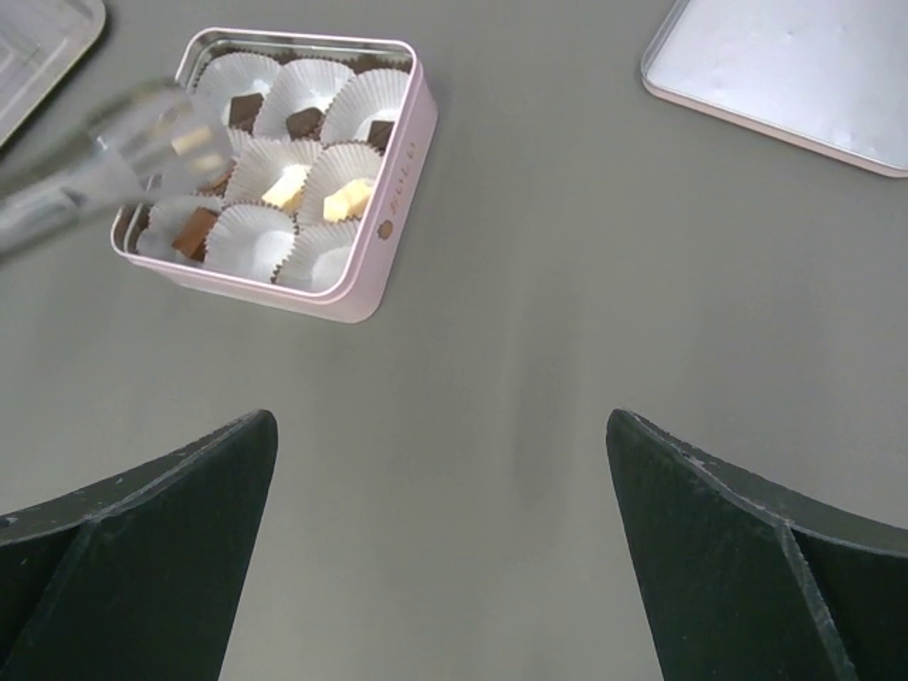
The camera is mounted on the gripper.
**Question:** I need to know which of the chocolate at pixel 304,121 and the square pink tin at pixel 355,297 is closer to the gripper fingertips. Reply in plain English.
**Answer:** Of the chocolate at pixel 304,121 and the square pink tin, the one with less distance to the fingertips is the square pink tin.

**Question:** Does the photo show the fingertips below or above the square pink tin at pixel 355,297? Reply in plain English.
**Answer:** The fingertips appear below the square pink tin at pixel 355,297 in the photo.

